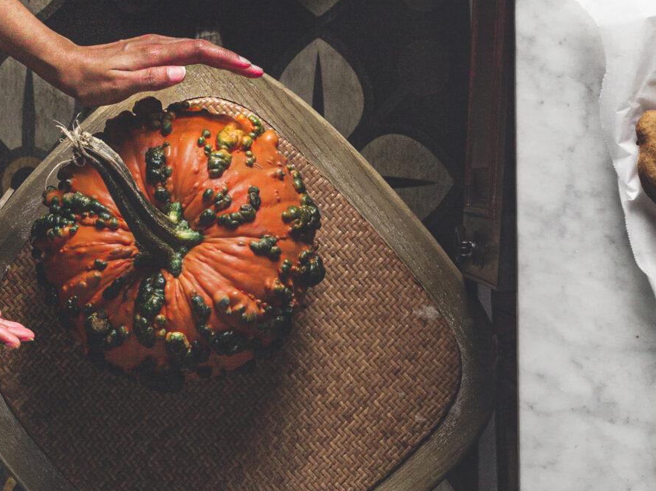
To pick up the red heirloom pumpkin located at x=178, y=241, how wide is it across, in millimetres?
223 millimetres.
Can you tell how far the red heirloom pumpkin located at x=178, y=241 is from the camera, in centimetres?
123.7 centimetres.
